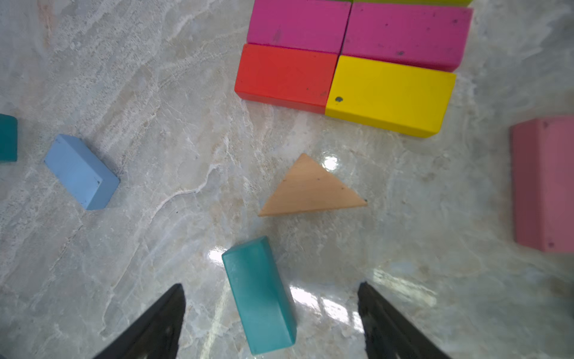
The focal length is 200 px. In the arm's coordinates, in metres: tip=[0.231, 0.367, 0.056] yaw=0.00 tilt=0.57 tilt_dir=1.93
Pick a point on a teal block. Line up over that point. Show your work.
Teal block: pixel (259, 296)
Spot straight below the gripper: (289, 263)
Offset right in the picture ≈ -0.017 m
Offset up in the picture ≈ -0.015 m
Picture right, in the arm's axes = (cos(yaw), sin(yaw)) = (cos(0.00), sin(0.00)) = (1.000, 0.000)
Picture up, in the arm's axes = (-sin(yaw), cos(yaw)) = (0.000, 1.000)
Move = offset right × picture right + offset up × picture up = -0.017 × (1.000, 0.000) + (-0.015) × (0.000, 1.000) = (-0.017, -0.015) m
Goal = tip + move = (0.231, 0.367) + (-0.017, -0.015) = (0.214, 0.352) m
Length of the move = √((-0.017)² + (-0.015)²) = 0.023 m
Lined up already (within 0.02 m)? 0.023 ≥ 0.02, so no
